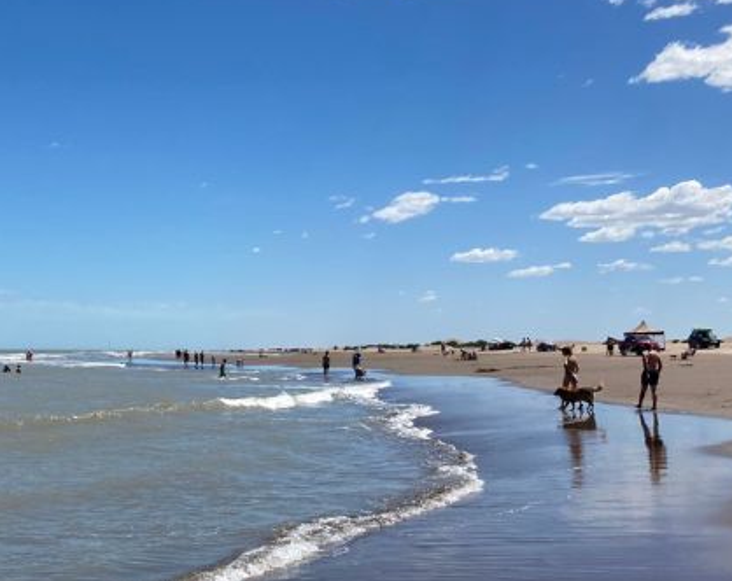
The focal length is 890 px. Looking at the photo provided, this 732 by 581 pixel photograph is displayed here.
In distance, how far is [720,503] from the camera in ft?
42.7

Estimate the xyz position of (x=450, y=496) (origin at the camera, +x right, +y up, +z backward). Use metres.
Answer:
(1.38, -3.39, -14.61)

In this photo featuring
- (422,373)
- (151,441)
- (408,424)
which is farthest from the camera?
(422,373)

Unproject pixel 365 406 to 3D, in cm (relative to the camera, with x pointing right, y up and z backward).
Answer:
(-7, -512, -3868)

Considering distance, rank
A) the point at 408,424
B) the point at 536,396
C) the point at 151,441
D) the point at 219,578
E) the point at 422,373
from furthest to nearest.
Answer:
the point at 422,373 > the point at 536,396 > the point at 408,424 > the point at 151,441 > the point at 219,578

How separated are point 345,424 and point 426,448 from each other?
7832 millimetres

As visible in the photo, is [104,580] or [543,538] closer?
[104,580]

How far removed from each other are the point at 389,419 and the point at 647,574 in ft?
74.2

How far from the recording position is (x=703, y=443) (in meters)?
20.9

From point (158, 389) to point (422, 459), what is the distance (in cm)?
4039

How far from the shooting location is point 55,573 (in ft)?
31.3

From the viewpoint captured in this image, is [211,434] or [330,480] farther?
[211,434]

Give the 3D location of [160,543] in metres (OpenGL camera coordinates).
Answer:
(-2.67, -3.30, -11.15)

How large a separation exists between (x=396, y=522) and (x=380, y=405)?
27310 millimetres

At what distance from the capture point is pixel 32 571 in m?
9.58

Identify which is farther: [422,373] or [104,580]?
[422,373]

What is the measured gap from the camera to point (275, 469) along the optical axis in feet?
60.2

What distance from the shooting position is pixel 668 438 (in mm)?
22207

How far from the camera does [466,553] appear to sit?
10.2 metres

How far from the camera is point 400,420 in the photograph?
30661 millimetres

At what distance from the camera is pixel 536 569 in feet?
30.4

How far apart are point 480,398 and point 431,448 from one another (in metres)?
20.2

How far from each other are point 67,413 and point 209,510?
2430 cm
